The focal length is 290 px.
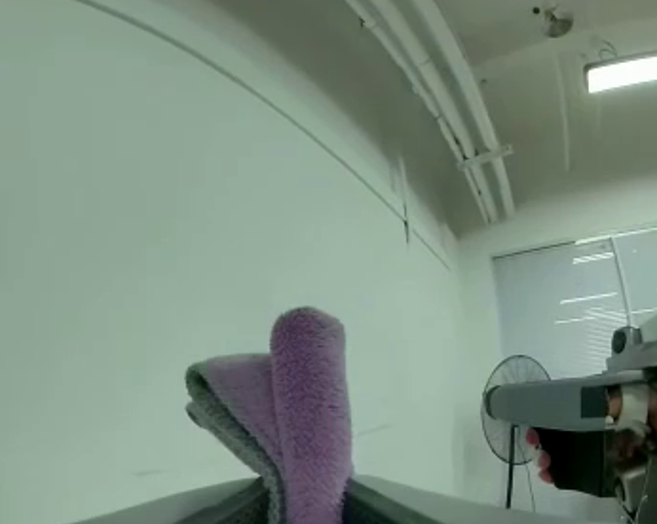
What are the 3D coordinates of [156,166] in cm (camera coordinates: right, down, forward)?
(-36.6, -22.8, 57.9)

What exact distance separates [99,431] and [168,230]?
41.5 cm

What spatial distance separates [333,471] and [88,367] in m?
0.50

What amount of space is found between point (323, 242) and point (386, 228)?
544mm

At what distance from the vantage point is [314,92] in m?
1.26

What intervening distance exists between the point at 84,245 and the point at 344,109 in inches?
54.13

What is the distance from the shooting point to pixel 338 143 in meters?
1.28

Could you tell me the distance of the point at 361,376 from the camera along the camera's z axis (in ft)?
3.18

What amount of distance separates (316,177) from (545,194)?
7.926 ft

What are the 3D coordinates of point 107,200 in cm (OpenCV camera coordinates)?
(-41.5, -14.2, 47.4)

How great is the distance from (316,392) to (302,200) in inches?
35.91

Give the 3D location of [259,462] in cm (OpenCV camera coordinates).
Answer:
(-2.3, 6.7, 7.9)

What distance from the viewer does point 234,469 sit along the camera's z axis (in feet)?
1.63

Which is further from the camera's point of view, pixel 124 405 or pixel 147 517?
pixel 124 405

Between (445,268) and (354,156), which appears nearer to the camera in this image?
(354,156)

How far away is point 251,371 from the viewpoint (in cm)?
9.3

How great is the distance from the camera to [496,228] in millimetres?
2547

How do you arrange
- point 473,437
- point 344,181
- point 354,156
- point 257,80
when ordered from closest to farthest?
1. point 257,80
2. point 344,181
3. point 354,156
4. point 473,437

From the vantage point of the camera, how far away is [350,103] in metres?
1.55

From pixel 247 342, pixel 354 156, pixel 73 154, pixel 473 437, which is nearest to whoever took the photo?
pixel 73 154

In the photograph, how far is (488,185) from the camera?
216.9cm

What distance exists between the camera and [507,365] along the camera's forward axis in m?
1.91
